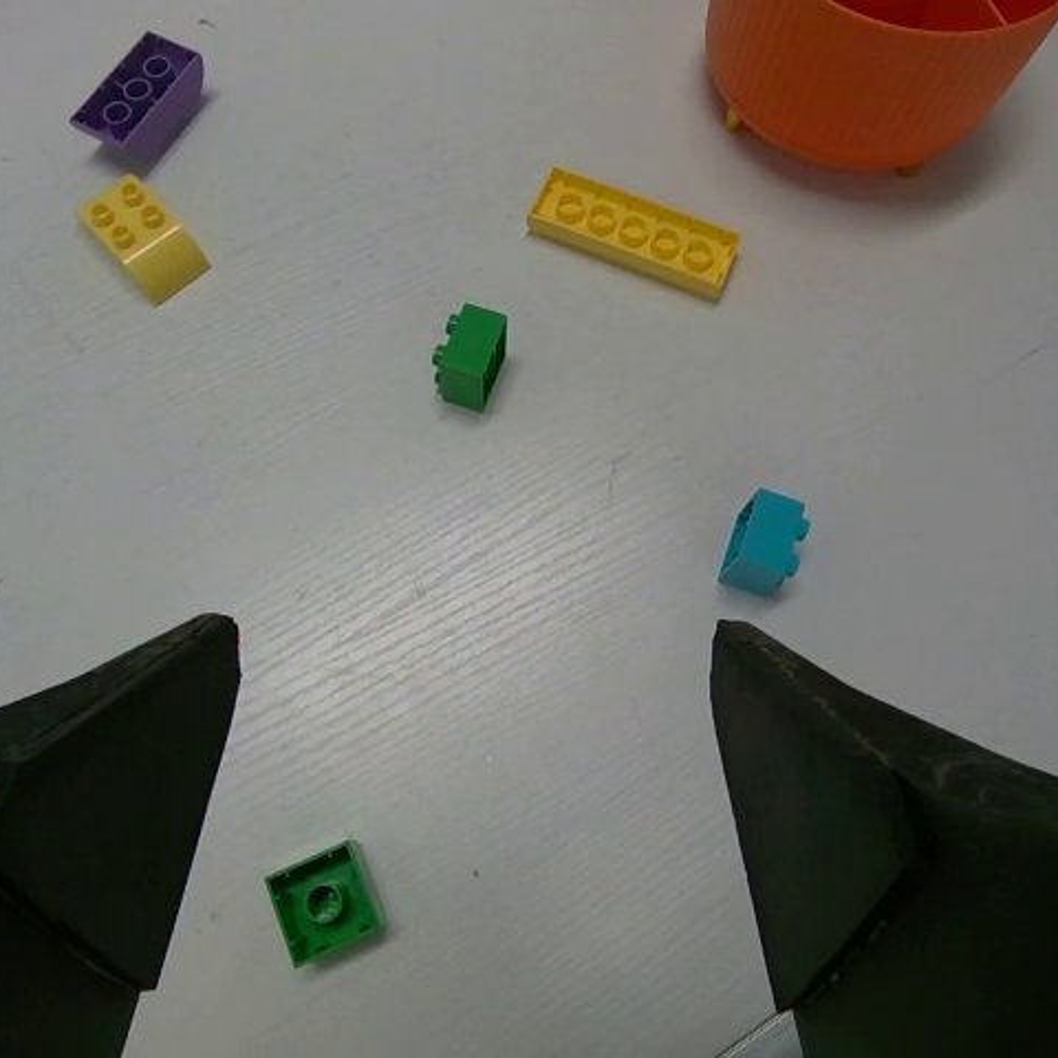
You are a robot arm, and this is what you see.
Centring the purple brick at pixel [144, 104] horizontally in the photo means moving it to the right.
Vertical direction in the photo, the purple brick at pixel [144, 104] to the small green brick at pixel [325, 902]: down.
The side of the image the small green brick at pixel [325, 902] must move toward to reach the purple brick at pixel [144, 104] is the left.
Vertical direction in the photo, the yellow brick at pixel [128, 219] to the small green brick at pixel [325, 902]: down.
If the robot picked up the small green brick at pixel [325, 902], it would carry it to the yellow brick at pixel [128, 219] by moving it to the left in the frame.
